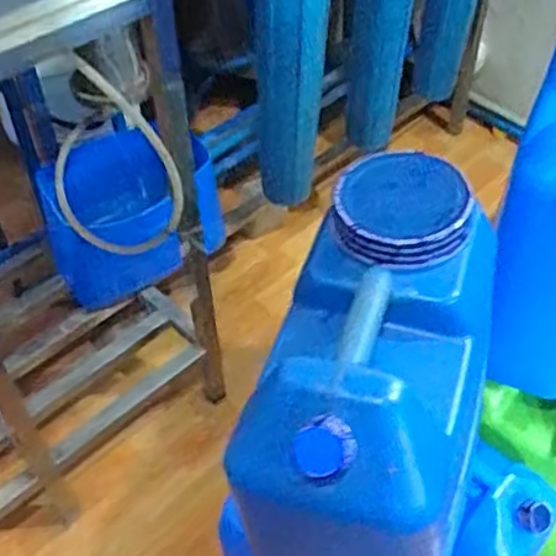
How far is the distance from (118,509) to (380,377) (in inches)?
41.01

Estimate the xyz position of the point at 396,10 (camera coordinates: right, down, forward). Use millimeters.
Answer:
(254, -569, 1580)

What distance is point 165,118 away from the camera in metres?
1.45

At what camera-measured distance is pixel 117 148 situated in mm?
1476

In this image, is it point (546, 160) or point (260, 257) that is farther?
point (260, 257)

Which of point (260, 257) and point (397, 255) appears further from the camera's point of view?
point (260, 257)

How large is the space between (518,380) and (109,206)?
2.874ft

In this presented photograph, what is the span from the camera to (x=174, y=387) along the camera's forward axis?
1566 mm

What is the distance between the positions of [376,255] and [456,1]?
1.27 m

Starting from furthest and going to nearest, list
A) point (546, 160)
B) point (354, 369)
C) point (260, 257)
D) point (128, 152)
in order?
point (260, 257) → point (128, 152) → point (546, 160) → point (354, 369)

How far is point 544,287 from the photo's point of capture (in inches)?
32.37

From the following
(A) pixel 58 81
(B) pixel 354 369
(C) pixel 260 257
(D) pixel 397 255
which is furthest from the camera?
(C) pixel 260 257

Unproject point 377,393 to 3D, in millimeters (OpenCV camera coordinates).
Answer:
(71, 82, 517)

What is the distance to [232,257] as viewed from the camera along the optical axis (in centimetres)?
189.6

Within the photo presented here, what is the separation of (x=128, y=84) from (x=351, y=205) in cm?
78.6

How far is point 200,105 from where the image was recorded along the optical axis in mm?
2307

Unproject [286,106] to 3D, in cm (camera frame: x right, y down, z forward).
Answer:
(2.0, -36.1, 156.7)

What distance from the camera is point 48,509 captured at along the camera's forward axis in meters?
1.41

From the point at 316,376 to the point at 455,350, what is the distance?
15.0cm

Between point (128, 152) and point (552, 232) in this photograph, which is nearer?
point (552, 232)

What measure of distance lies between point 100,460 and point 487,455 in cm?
86.9

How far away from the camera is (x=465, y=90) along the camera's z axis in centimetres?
223.7

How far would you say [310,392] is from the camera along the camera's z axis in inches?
20.68
